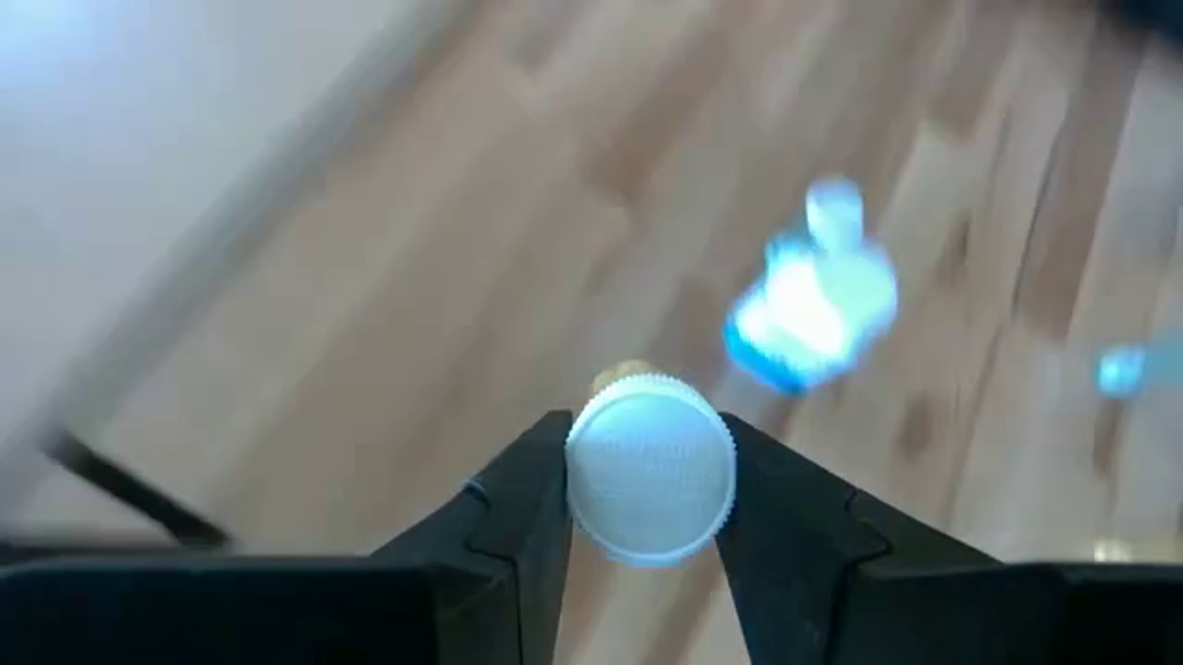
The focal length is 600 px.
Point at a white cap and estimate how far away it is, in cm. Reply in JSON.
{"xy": [647, 468], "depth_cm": 8.8}
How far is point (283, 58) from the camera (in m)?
0.331
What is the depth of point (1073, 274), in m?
0.377
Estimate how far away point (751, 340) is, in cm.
29.9
